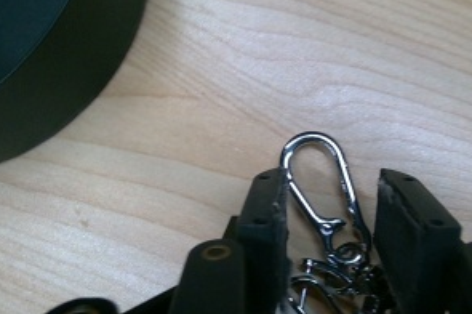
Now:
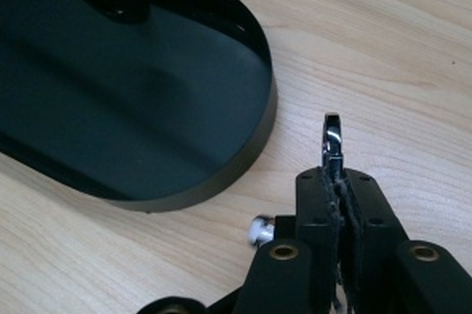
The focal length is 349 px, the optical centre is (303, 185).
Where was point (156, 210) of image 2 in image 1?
out of view
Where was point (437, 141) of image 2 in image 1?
[443, 38]
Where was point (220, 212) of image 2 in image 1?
[49, 175]
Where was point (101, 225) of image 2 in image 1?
out of view
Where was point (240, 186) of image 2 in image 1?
[87, 126]
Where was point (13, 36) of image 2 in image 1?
out of view
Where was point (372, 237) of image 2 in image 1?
on the gripper
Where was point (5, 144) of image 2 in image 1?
out of view
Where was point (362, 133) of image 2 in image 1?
[309, 24]
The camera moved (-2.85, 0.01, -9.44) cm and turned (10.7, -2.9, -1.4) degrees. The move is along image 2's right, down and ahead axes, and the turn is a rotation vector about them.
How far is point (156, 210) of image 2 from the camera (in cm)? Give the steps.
Match in image 1: out of view, so can't triangulate
Depth by eye ~ 20.8 cm
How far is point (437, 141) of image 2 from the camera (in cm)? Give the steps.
Match in image 1: (443, 38)
Lens distortion: small
With the camera's turn undone = (443, 38) rotated by (-10.7, 2.9, 1.4) degrees = (458, 111)
Shift in y = 111 - 141 = -30 px
Pixels from centre = 111 - 185 = -74 px
Depth = (focal length * move down - pixels from centre * move ahead) / shift = (349 * 0.01 - (-74) * (-9.44)) / (-30) = (3.49 - 698.56) / (-30) = -695.07 / (-30) = 23.2 cm
